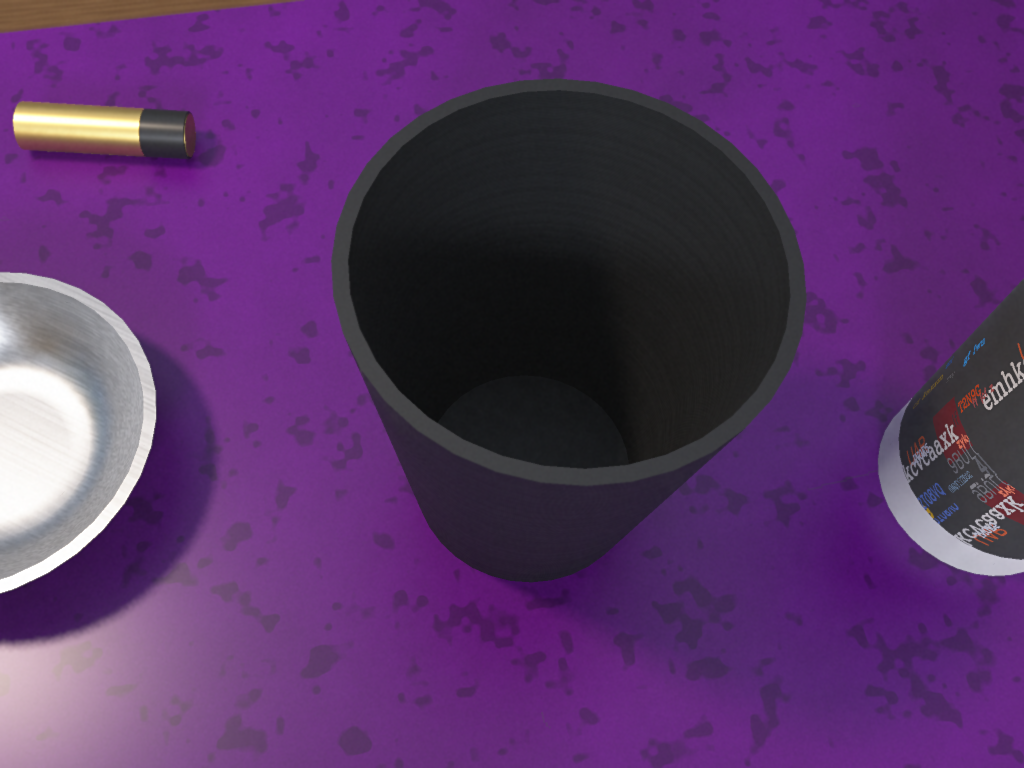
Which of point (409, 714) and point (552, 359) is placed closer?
point (409, 714)

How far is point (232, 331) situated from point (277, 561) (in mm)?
70

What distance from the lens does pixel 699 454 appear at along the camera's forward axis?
0.589ft

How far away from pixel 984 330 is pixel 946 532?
0.058m

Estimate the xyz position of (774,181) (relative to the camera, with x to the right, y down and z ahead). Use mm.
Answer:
(83, -64, 338)

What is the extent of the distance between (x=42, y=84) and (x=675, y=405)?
0.748 ft

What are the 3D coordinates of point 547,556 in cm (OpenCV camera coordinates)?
(0.8, 3.9, 23.9)

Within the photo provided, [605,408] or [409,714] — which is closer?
[409,714]

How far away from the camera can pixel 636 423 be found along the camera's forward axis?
0.280 meters

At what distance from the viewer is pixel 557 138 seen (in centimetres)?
22.3

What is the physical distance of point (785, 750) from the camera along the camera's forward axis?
26.1 cm

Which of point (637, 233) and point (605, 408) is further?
point (605, 408)

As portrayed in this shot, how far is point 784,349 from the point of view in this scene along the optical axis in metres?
0.190

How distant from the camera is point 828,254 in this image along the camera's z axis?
327mm

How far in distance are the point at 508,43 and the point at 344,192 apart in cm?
8.1

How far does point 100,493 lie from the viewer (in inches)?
10.60

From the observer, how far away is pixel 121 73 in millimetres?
341
